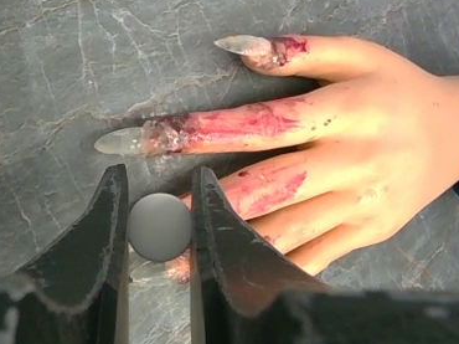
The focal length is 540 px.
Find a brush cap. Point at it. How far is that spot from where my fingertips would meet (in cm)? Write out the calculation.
Where the fingertips would meet: at (165, 181), depth ≈ 14.9 cm
Brush cap: at (160, 226), depth ≈ 11.9 cm
Forward = object depth − fingertip depth = 11.9 − 14.9 = -3.0 cm
Right of the fingertips ≈ -0.1 cm
Down from the fingertips ≈ 0.6 cm
Total distance = √(forward² + right² + down²) = √((-3.0)² + (-0.1)² + 0.6²) = 3.1 cm
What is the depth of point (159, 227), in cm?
11.9
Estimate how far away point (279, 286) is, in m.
0.074
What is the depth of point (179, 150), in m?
0.176
